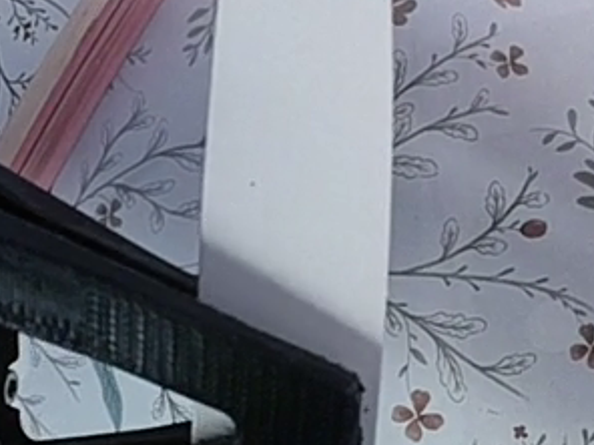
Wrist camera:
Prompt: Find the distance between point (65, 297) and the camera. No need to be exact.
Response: 3in

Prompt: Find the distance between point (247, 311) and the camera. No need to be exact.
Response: 3in

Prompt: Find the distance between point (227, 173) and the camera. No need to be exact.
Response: 3in

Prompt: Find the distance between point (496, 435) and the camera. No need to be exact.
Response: 7in

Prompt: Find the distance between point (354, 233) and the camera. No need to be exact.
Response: 3in

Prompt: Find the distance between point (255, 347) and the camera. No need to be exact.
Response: 3in

